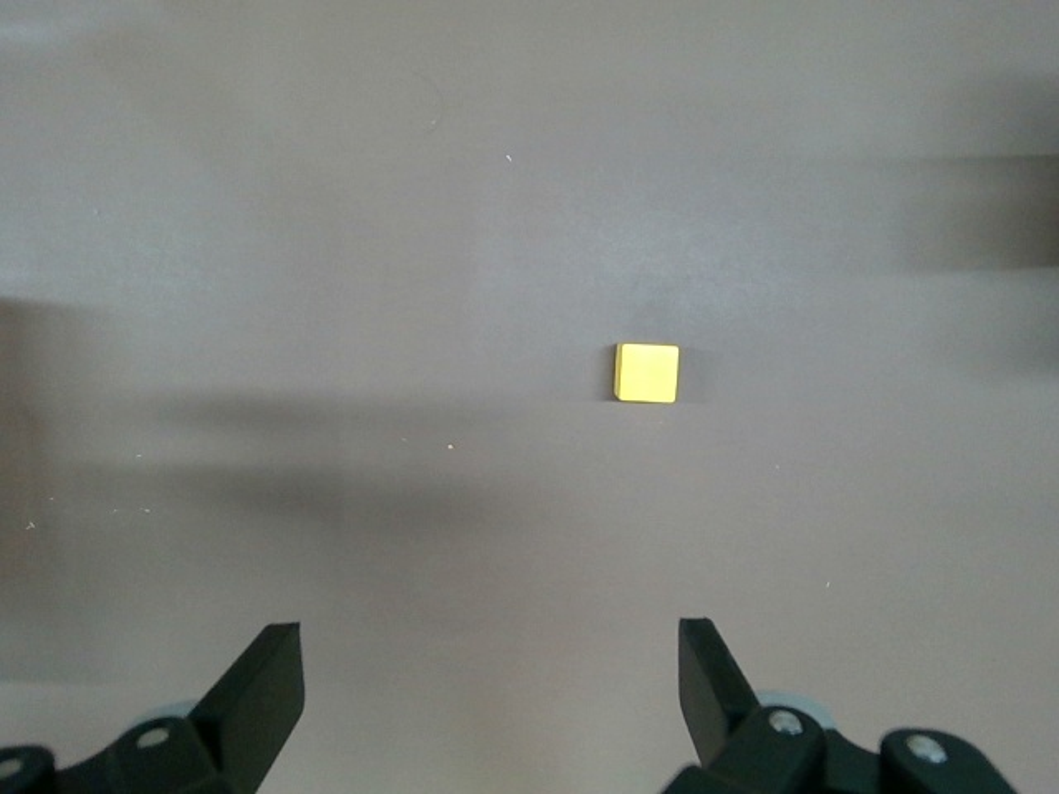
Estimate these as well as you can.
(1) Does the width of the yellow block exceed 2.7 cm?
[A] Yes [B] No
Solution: A
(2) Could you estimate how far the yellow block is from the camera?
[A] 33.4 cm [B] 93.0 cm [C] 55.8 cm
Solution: C
